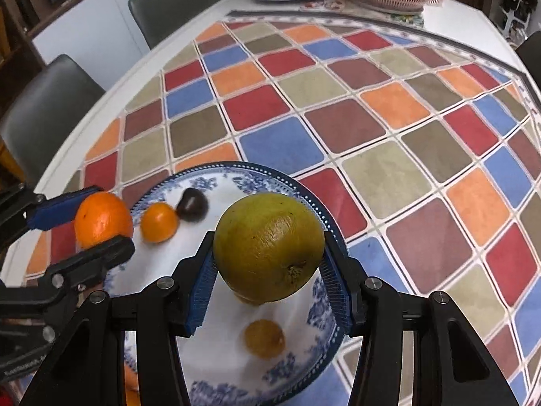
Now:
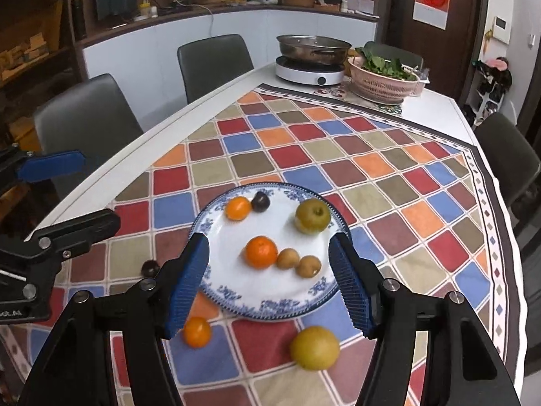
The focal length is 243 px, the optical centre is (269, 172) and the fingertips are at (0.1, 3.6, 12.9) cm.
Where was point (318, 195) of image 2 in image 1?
[292, 181]
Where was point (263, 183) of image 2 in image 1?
[204, 167]
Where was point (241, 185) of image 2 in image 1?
[175, 173]
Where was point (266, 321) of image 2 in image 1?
out of view
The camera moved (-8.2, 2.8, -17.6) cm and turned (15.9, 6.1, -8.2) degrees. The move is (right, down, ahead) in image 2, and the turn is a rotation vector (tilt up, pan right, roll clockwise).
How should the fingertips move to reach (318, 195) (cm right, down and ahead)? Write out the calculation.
Same point in image 1: (292, 181)
Lens distortion: small
With the camera's turn undone = (292, 181) rotated by (-15.9, -6.1, 8.2) degrees = (260, 252)
Parallax in x = 260 - 318 = -58 px
Pixels from centre = 260 - 269 = -9 px
Depth = (focal length × move right - pixels from centre × move ahead) / parallax = (243 × (-8.2) - (-9) × (-17.6)) / (-58) = (-1992.6 - 158.4) / (-58) = -2151 / (-58) = 37.1 cm
Right of the camera ≈ 7.7 cm
Down from the camera ≈ 3.7 cm
Offset = (right, down, depth) - fingertips = (7.7, 3.7, 37.1) - (0.1, 3.6, 12.9) = (7.6, 0.1, 24.2) cm
Would closing now pinch that exact spot? no
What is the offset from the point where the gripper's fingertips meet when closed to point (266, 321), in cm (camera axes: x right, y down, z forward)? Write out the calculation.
Same point in image 1: out of view, so can't triangulate
Depth ≈ 22.3 cm
Right of the camera ≈ -0.3 cm
Down from the camera ≈ 15.9 cm
Offset = (right, down, depth) - fingertips = (-0.3, 15.9, 22.3) - (0.1, 3.6, 12.9) = (-0.4, 12.3, 9.4) cm
Would closing now pinch that exact spot? no
